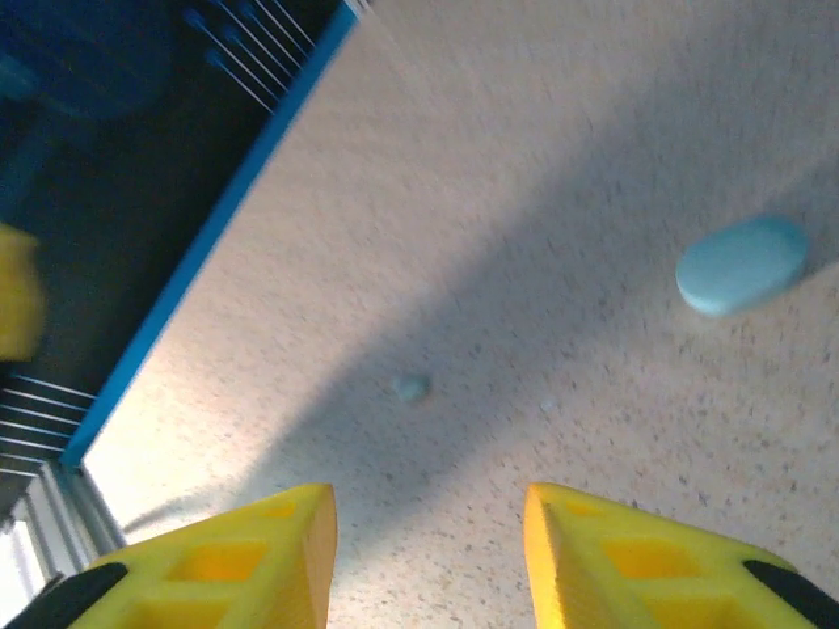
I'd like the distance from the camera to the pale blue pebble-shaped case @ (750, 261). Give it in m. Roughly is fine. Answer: 0.25
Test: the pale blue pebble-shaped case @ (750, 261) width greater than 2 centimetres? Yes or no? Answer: yes
